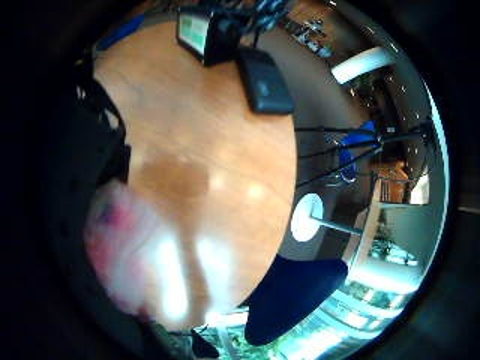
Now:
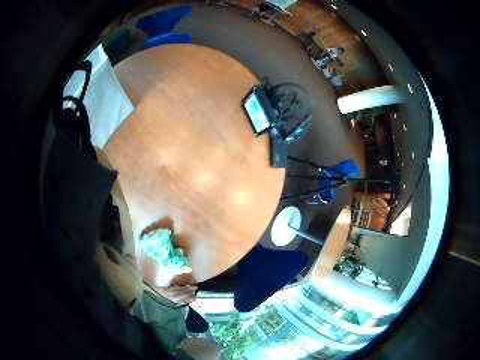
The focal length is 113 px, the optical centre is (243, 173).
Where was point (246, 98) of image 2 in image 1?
[175, 25]
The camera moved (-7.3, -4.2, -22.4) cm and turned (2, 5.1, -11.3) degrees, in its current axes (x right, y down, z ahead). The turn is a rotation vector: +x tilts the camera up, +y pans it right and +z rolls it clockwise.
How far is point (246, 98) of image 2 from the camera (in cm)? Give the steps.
In image 1: (175, 25)
Lens distortion: too large to triangulate
Depth: about 27.8 cm
